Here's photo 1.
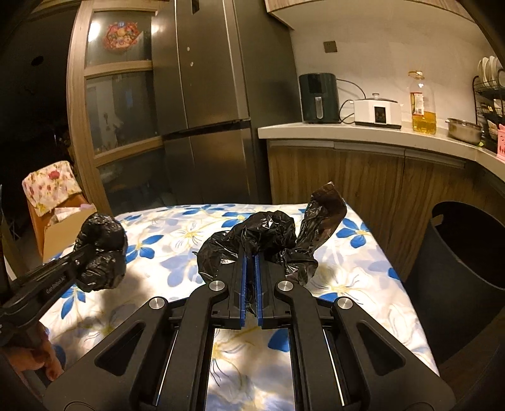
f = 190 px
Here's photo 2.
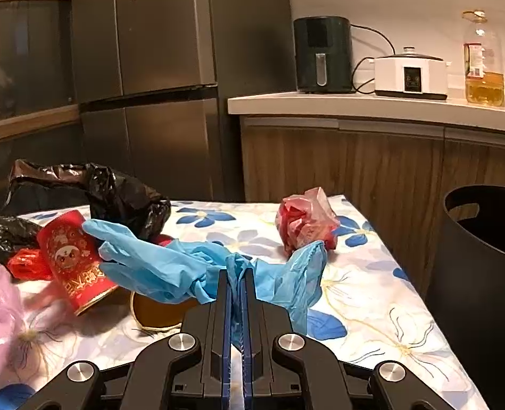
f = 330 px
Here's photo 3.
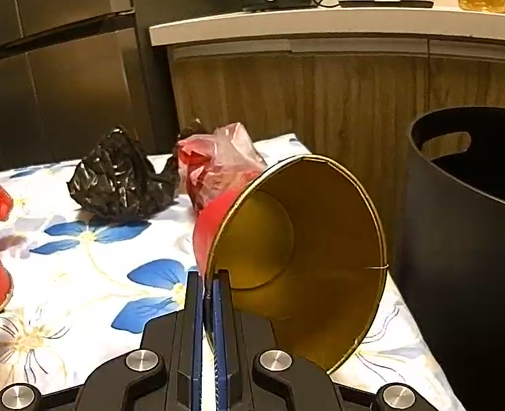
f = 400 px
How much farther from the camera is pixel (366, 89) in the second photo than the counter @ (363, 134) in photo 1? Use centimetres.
59.0cm
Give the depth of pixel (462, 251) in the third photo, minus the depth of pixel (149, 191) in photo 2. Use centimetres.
-5.8cm
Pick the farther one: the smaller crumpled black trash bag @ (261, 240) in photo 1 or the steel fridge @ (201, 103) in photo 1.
the steel fridge
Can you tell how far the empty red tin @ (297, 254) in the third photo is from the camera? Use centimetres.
17.6cm
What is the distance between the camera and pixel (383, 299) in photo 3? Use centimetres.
25.0cm
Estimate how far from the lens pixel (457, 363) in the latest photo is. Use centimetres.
23.9cm
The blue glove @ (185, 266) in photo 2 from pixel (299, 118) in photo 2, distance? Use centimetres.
81.6cm
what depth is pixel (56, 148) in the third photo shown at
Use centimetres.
103.9cm
